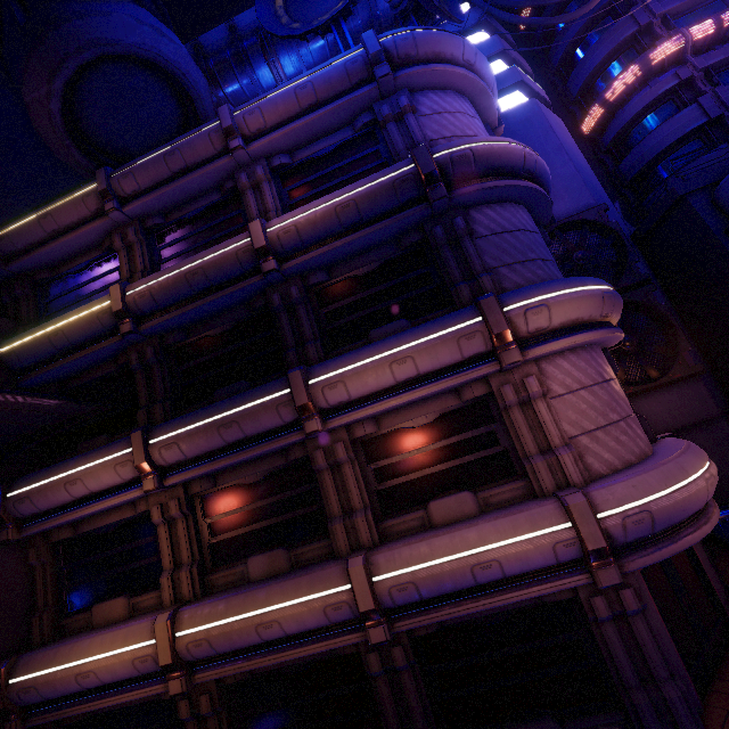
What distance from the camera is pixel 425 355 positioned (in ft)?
28.6

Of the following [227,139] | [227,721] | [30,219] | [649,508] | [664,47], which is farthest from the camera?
[664,47]

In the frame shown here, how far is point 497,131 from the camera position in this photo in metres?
14.1

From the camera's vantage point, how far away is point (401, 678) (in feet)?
26.8

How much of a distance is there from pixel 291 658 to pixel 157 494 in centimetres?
559

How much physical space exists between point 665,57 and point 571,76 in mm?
5828

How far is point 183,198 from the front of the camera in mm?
12688

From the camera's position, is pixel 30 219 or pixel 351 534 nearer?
pixel 351 534

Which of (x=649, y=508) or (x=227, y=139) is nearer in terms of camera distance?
(x=649, y=508)

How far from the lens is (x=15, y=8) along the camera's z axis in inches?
438

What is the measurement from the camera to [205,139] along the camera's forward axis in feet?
38.7

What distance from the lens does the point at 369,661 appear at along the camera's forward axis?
8.24 m

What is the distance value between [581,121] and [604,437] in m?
27.2

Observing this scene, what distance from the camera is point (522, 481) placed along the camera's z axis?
8.62m

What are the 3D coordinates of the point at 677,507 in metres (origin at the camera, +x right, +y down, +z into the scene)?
(6.27, 2.87, 7.31)

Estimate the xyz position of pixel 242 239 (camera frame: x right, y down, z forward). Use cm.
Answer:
(-357, -364, 1062)

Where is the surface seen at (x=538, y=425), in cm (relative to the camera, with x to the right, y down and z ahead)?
(414, 145, 870)

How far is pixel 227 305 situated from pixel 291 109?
652 centimetres

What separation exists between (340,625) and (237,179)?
13236 mm

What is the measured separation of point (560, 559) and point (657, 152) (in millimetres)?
25634

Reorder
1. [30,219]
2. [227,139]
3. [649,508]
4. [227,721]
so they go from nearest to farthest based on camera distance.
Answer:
1. [649,508]
2. [227,721]
3. [227,139]
4. [30,219]

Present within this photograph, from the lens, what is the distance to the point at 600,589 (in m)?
7.64
